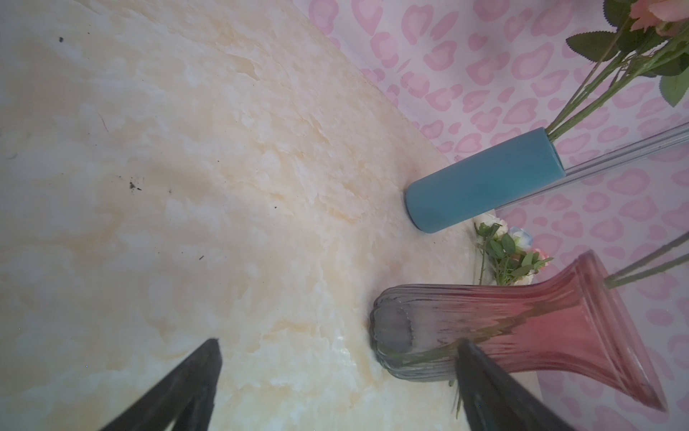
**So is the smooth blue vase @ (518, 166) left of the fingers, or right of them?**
right

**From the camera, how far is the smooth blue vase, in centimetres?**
33.1

